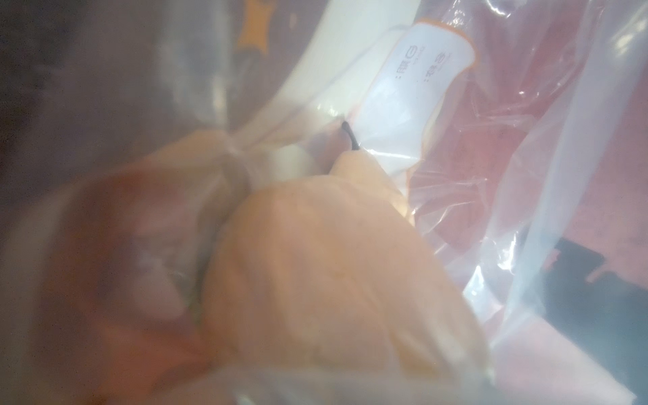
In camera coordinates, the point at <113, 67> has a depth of 51 mm.
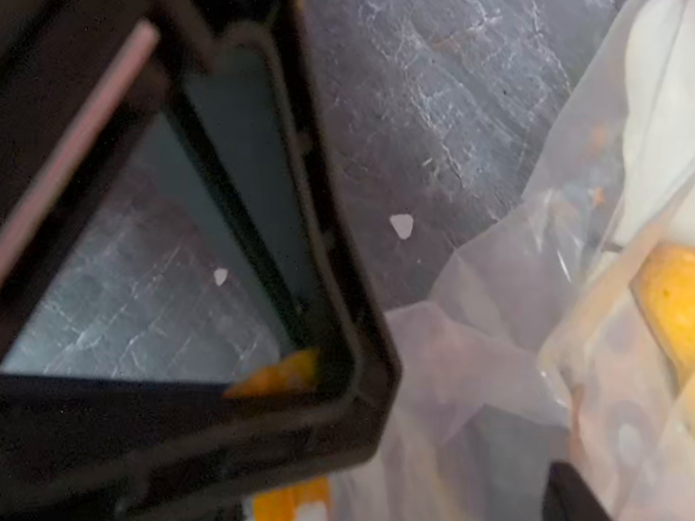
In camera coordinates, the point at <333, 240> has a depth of 85 mm.
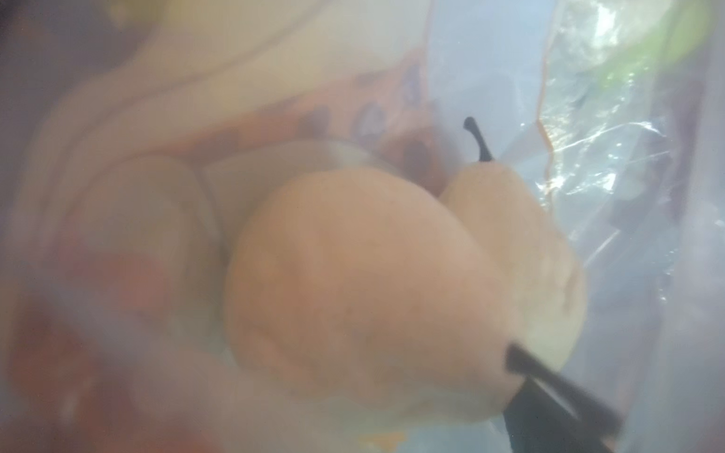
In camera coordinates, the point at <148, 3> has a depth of 94 mm.
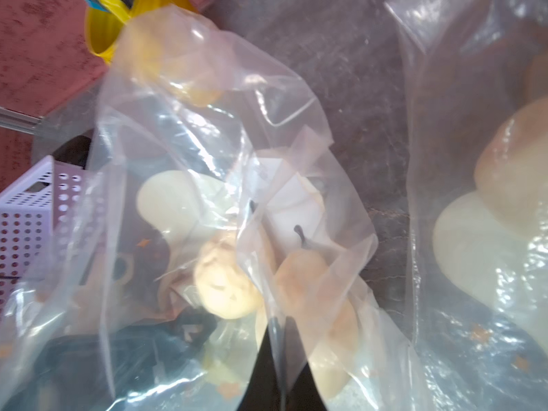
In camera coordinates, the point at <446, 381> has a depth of 163 mm.
